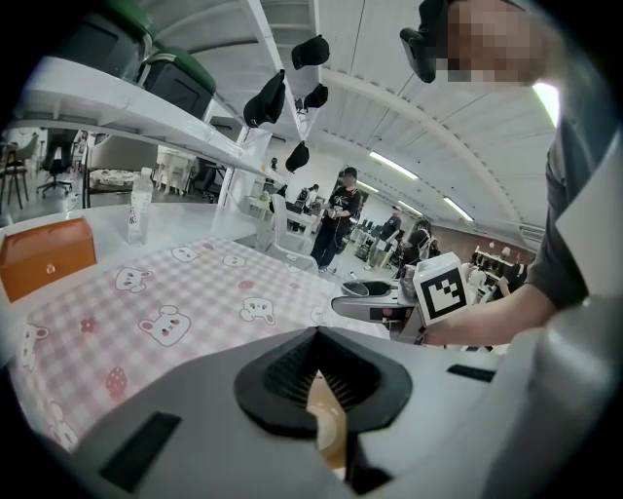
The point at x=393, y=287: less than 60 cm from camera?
Yes

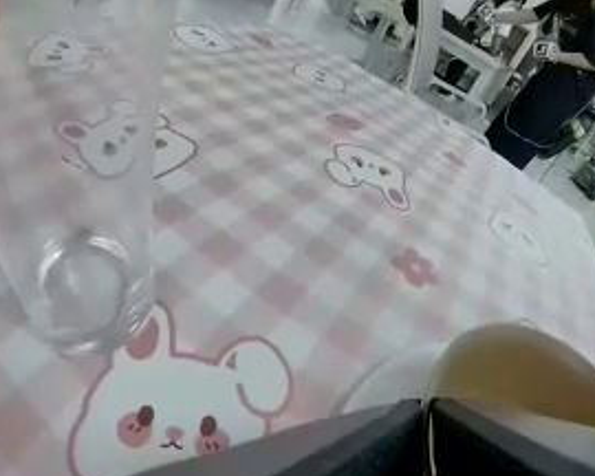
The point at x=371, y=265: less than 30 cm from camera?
Yes

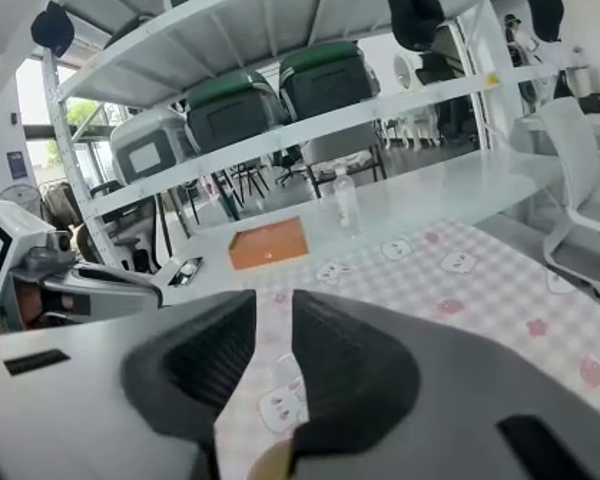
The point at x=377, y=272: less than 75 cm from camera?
Yes

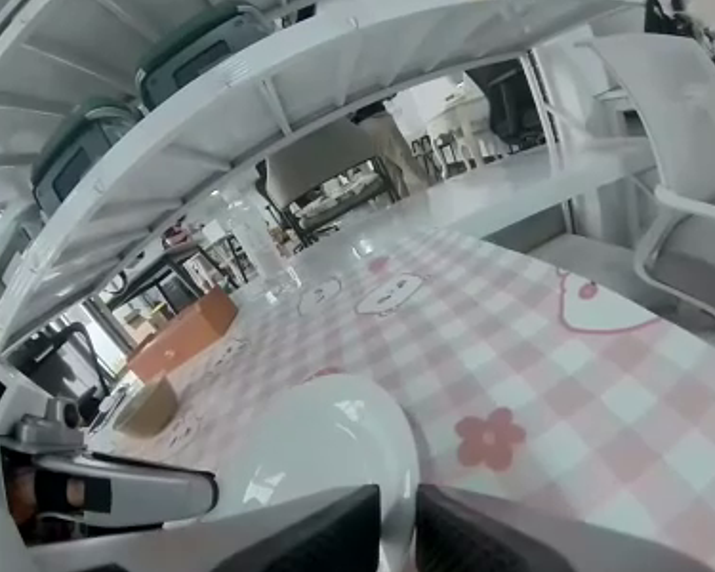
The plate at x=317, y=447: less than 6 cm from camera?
No

